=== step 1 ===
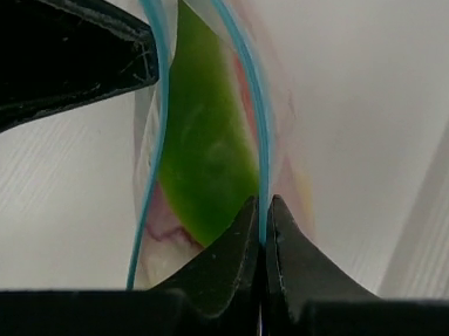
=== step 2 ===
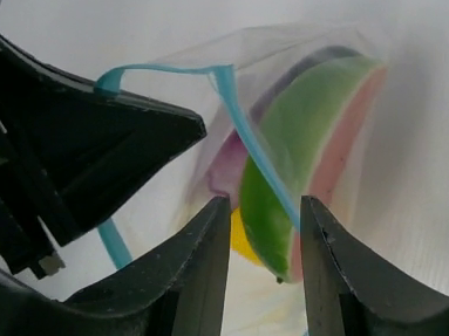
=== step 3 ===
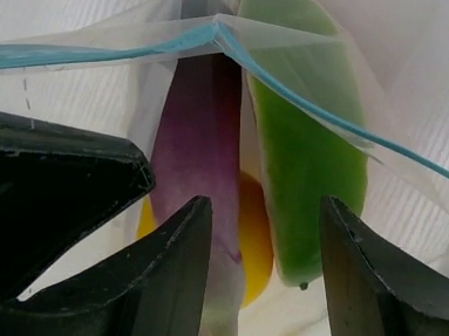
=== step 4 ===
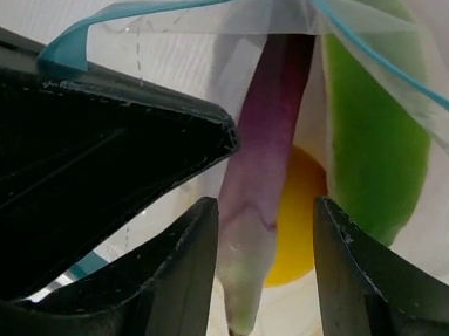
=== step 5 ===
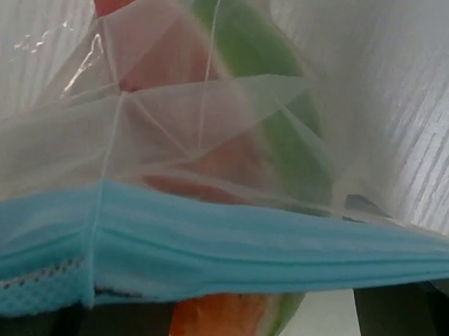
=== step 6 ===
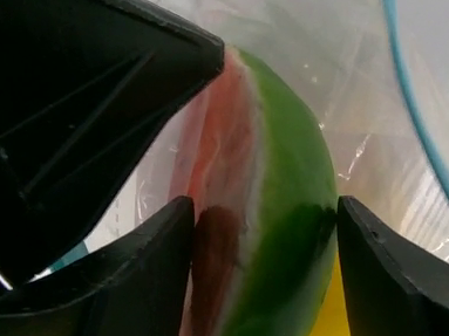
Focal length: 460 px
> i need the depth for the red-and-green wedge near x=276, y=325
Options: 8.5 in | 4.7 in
4.7 in
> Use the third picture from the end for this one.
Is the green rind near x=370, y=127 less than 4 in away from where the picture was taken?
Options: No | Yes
No
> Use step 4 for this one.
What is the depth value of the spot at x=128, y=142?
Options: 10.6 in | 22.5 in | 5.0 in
5.0 in
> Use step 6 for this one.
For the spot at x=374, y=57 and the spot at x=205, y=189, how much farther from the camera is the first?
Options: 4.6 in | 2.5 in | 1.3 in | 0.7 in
2.5 in
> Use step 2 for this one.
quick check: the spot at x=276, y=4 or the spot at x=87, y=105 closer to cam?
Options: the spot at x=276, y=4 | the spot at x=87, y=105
the spot at x=87, y=105
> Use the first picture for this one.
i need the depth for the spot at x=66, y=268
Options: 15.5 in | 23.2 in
15.5 in
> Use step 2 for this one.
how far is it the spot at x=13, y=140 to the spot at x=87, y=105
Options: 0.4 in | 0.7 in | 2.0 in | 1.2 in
1.2 in
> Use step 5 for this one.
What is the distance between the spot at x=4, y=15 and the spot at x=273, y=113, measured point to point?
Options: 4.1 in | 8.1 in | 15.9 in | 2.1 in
4.1 in
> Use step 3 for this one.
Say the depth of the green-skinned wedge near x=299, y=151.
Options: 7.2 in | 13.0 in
7.2 in
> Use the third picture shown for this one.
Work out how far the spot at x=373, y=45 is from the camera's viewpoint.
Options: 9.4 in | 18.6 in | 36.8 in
9.4 in
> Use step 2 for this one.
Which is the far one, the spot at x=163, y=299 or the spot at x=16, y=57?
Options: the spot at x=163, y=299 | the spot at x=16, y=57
the spot at x=16, y=57
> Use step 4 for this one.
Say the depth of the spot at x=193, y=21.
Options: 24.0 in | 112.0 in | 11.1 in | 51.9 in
11.1 in
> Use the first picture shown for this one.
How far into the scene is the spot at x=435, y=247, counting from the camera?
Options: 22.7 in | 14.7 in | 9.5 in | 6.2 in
14.7 in
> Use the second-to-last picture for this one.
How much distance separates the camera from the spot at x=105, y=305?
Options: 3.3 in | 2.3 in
3.3 in
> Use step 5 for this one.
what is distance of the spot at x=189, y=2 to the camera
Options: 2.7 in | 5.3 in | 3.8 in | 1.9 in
5.3 in
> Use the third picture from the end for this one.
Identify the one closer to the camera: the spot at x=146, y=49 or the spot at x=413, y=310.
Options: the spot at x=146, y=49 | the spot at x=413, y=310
the spot at x=413, y=310
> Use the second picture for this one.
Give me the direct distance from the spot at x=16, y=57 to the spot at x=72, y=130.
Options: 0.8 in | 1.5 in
1.5 in
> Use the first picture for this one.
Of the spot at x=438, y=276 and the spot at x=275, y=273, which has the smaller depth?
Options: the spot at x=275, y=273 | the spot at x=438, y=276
the spot at x=275, y=273
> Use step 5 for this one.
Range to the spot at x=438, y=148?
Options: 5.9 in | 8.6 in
5.9 in
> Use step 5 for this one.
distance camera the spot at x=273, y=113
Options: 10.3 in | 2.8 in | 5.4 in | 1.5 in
5.4 in
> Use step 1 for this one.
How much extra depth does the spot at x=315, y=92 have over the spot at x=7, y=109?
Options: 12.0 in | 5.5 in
12.0 in
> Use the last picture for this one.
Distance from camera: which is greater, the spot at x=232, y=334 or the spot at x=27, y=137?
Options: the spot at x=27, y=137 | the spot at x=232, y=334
the spot at x=232, y=334
